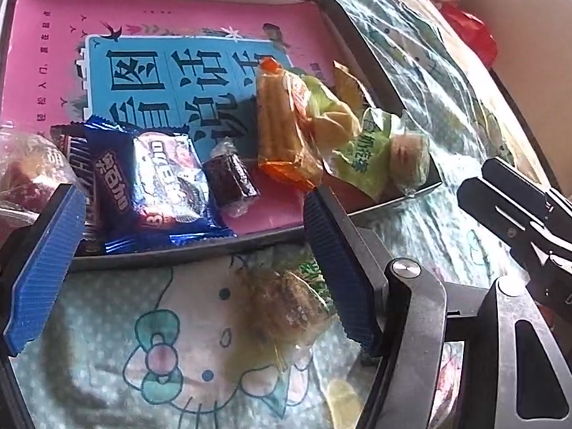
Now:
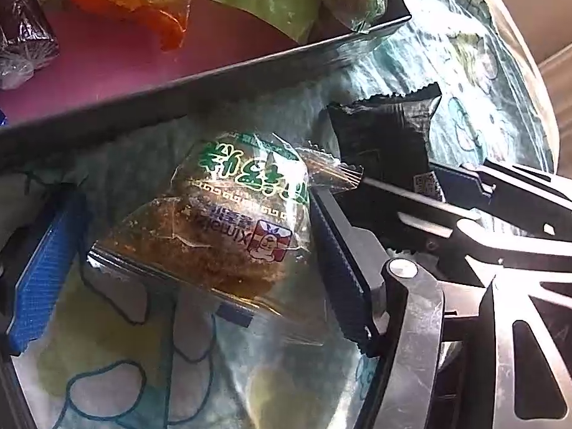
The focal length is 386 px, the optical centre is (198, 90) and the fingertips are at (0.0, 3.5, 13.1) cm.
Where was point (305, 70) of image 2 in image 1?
[376, 214]
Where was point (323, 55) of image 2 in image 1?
[387, 207]
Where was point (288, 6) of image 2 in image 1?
[371, 180]
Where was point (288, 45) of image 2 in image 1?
[370, 203]
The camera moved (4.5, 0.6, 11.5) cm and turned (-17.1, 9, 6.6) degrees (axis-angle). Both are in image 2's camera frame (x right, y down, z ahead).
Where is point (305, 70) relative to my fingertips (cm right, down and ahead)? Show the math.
Match in image 1: (376, 214)
Lens distortion: too large to triangulate
Depth ≈ 14.5 cm
Right of the camera = (x - centre x) * depth / focal length = (305 - 198) * 14.5 / 386 = 4.0 cm
Down from the camera = (y - centre y) * depth / focal length = (70 - 90) * 14.5 / 386 = -0.8 cm
From the fingertips = (right, down, depth) - fingertips = (4.0, -0.8, 14.5) - (0.0, 3.5, 13.1) = (4.0, -4.3, 1.4) cm
Between the fingers? no
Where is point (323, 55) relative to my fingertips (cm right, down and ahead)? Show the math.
Match in image 1: (387, 207)
Lens distortion: too large to triangulate
Depth ≈ 13.6 cm
Right of the camera ≈ 4.6 cm
Down from the camera ≈ -1.3 cm
From the fingertips = (right, down, depth) - fingertips = (4.6, -1.3, 13.6) - (0.0, 3.5, 13.1) = (4.6, -4.8, 0.5) cm
Between the fingers? no
